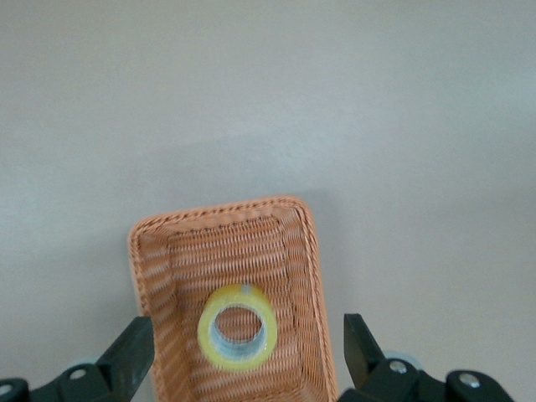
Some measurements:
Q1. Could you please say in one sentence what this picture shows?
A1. The picture shows a roll of yellow tape in a woven basket on a pale surface, with a black gripper at the bottom edges.

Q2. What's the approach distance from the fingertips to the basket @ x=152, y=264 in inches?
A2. Around 10.7 inches.

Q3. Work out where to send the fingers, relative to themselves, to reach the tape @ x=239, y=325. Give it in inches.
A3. Left by 1.3 inches, then down by 6.3 inches, then forward by 11.9 inches.

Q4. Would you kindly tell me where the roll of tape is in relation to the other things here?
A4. The roll of tape is in the woven basket.

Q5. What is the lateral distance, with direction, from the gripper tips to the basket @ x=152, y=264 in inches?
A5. Left by 5.8 inches.

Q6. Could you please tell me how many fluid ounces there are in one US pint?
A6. There are 16 US fluid ounces in one US pint.

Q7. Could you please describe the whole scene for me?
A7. A brown woven basket sits on a plain, pale grey surface, with a roll of yellow tape inside it. Two black gripper fingers reach in from the lower left and lower right edges of the photo. The rest of the surface looks mostly empty.

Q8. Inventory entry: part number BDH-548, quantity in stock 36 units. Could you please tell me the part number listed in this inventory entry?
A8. The part number is BDH-548.

